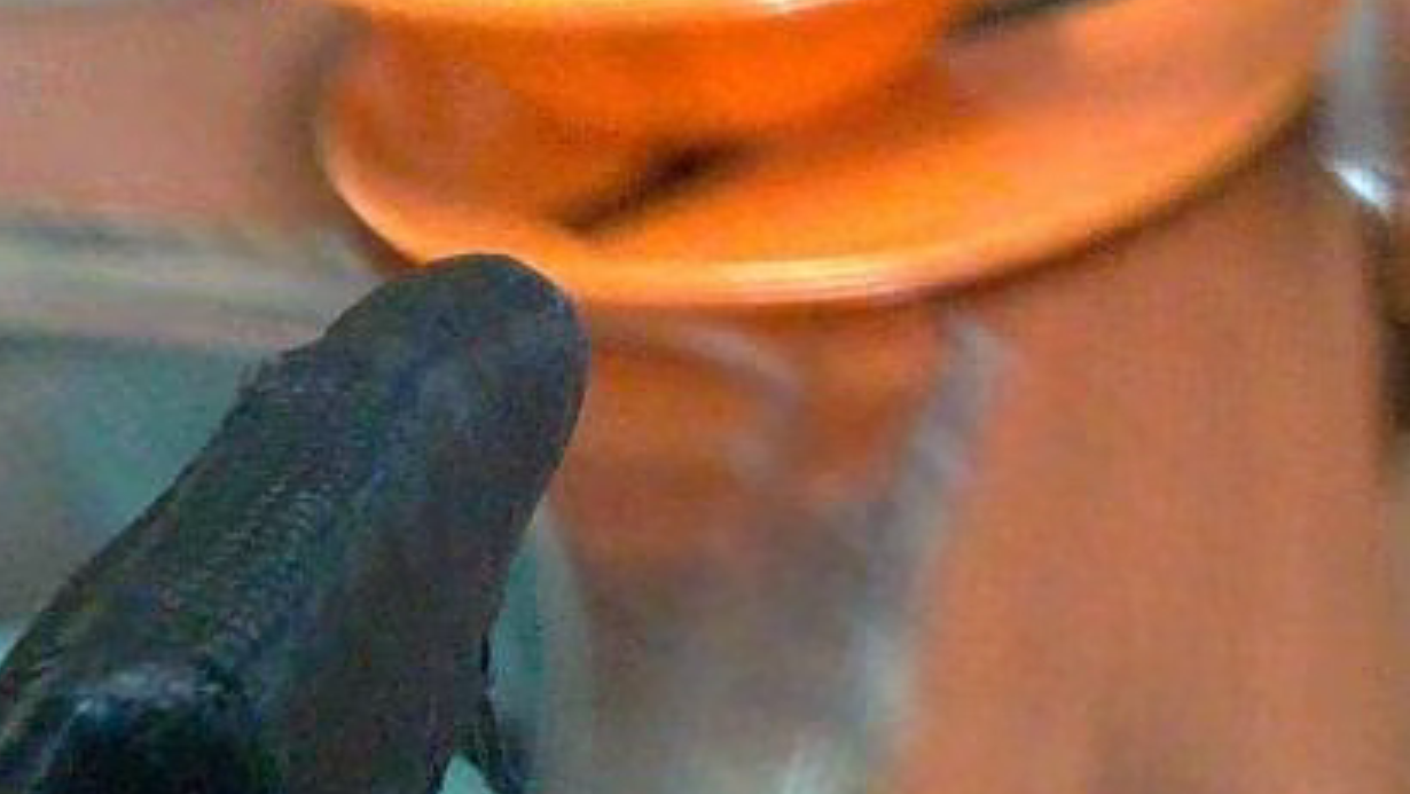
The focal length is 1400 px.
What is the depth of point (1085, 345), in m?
0.241
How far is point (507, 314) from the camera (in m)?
0.091
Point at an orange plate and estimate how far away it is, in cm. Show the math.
Location: (1047, 132)
Edge pixels: (374, 228), (1340, 9)
Span in the image = √((1340 − 374)² + (228 − 9)²) = 991 px
Actual span ≈ 20.2 cm
Distance from the camera = focal length × actual span ÷ span in the image = 1400 × 20.2 ÷ 991 = 28.5 cm
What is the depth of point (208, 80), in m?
0.359
